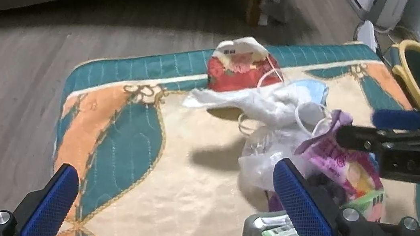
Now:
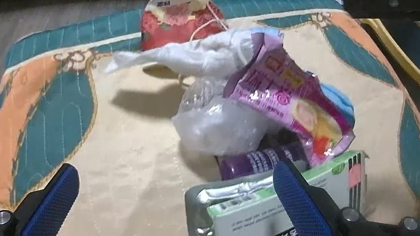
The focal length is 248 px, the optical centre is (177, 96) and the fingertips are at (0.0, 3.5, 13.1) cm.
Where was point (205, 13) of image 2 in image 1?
[265, 64]
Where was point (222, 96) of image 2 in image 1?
[280, 143]
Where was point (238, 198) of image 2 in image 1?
[286, 225]
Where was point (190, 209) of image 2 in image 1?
[246, 233]
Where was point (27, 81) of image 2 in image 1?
[97, 108]
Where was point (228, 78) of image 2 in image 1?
[285, 127]
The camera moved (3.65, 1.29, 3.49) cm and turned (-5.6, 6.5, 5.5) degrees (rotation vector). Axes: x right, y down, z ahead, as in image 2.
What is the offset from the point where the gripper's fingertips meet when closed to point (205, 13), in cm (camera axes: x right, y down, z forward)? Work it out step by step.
In image 1: (265, 64)
Lens distortion: too large to triangulate
Depth ≈ 24.7 cm
Right of the camera ≈ 3.0 cm
Down from the camera ≈ -8.6 cm
Offset = (right, down, depth) - fingertips = (3.0, -8.6, 24.7) - (0.0, 3.5, 13.1) = (3.0, -12.1, 11.6) cm
Is that point where the fingertips would close? no
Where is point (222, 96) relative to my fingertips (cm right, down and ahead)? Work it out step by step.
In image 1: (280, 143)
Lens distortion: too large to triangulate
Depth ≈ 18.8 cm
Right of the camera = (x - centre x) * depth / focal length = (222 - 177) * 18.8 / 248 = 3.4 cm
Down from the camera = (y - centre y) * depth / focal length = (96 - 96) * 18.8 / 248 = 0.0 cm
Offset = (right, down, depth) - fingertips = (3.4, 0.0, 18.8) - (0.0, 3.5, 13.1) = (3.4, -3.5, 5.7) cm
Is that point where the fingertips would close? no
